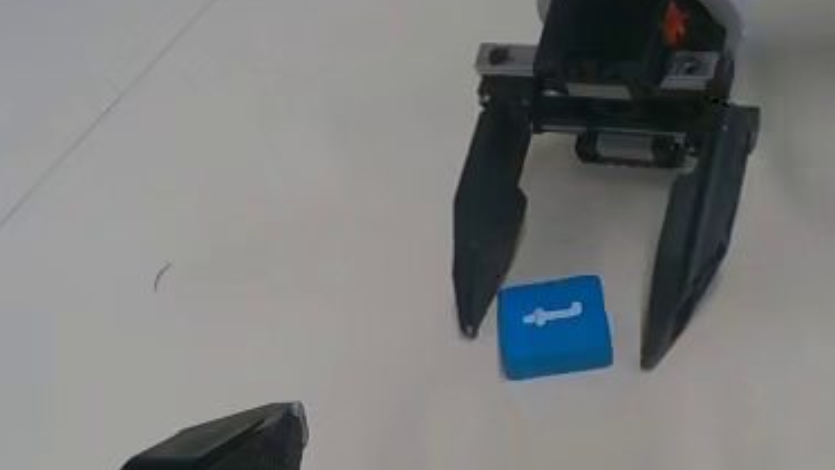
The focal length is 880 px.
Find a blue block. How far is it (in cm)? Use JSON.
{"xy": [556, 330], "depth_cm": 25.2}
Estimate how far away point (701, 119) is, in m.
0.261
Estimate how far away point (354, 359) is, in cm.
26.7
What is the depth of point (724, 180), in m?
0.255
